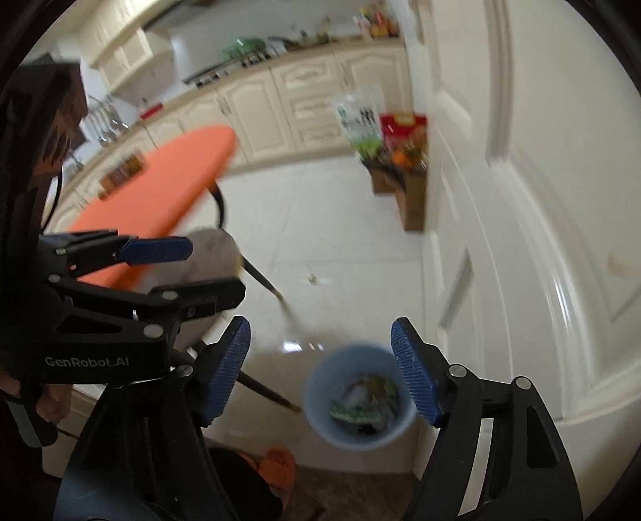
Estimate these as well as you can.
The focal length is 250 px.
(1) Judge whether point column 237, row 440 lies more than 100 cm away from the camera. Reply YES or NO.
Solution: NO.
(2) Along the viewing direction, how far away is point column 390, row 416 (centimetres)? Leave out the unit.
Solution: 56.5
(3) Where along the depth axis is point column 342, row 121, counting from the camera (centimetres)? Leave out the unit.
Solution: 133.7
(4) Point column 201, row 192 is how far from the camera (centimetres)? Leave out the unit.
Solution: 24.2
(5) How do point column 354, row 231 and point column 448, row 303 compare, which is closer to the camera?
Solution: point column 448, row 303
